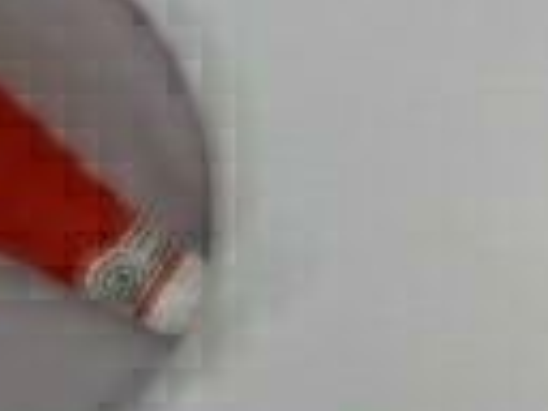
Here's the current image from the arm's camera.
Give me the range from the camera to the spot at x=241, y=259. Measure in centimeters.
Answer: It's about 54.5 centimeters away.
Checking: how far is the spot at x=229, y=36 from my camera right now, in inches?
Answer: The camera is 21.7 inches from the spot at x=229, y=36.
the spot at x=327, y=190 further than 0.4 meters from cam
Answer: Yes
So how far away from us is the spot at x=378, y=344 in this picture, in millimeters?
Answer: About 544 millimeters.
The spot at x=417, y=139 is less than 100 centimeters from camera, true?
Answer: Yes
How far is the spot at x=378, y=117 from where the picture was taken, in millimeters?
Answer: Roughly 549 millimeters from the viewpoint.
